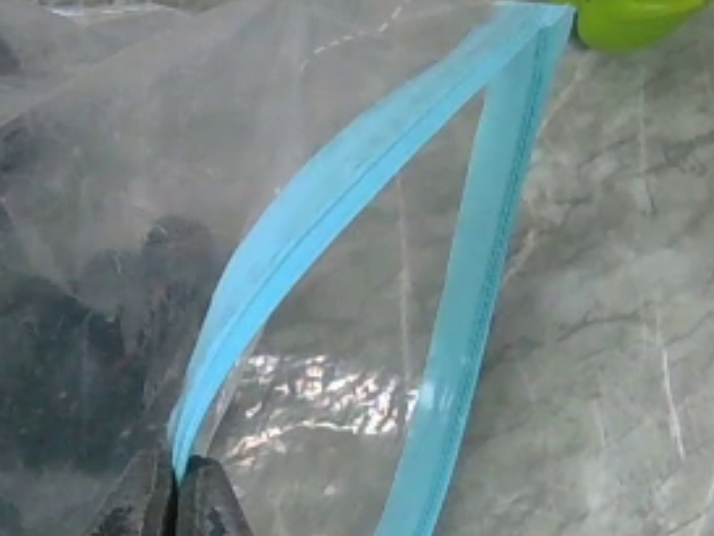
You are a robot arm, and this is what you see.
**Let me know the depth of the point at 644,194. Report lengths in inches.**
12.5 in

**What's the distance from my viewpoint to the point at 359,401 in inches?**
11.0 in

**Along the viewing direction, how far away is the point at 485,445 in inches?**
11.2 in

**Depth of the point at 367,278 from the viewer in inches?**
11.5 in

**What is the depth value of the point at 346,385 in inches?**
11.0 in

**distance the point at 644,194 and the point at 367,278
Report lengths in inches.**
3.5 in

